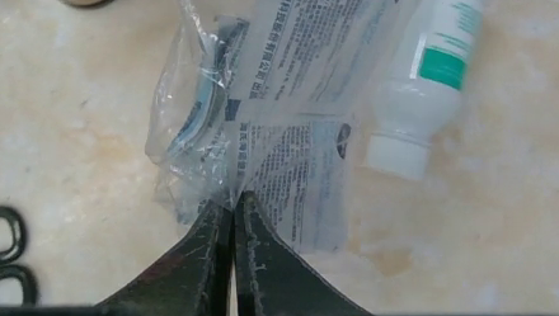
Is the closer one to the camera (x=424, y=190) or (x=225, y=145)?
(x=225, y=145)

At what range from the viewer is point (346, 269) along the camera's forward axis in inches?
11.59

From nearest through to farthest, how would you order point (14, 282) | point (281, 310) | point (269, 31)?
point (281, 310) < point (269, 31) < point (14, 282)

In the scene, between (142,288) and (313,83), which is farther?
(313,83)

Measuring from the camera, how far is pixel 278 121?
0.139 m

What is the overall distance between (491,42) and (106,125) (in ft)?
0.698

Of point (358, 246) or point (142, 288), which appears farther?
point (358, 246)

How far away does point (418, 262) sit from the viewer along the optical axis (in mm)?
296

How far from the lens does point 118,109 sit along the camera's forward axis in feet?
0.951

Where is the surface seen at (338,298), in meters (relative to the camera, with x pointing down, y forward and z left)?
(0.020, 0.081, -0.008)

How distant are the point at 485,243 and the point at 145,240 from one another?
180mm

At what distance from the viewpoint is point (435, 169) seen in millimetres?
298

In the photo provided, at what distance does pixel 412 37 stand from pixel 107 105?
160 millimetres

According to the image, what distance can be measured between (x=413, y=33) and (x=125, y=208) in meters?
0.170

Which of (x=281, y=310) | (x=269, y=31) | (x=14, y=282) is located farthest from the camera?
(x=14, y=282)

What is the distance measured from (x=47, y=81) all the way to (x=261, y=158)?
19.6cm

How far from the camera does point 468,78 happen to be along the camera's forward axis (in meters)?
0.300

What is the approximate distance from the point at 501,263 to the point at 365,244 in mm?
73

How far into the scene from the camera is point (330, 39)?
0.133 meters

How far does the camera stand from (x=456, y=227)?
0.298 meters

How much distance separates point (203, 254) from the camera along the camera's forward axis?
0.098 m

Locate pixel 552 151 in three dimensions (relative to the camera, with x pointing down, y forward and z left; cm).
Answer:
(-0.4, 30.2, -14.6)

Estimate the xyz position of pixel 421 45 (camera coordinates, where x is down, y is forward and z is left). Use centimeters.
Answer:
(-5.2, 25.4, -6.5)
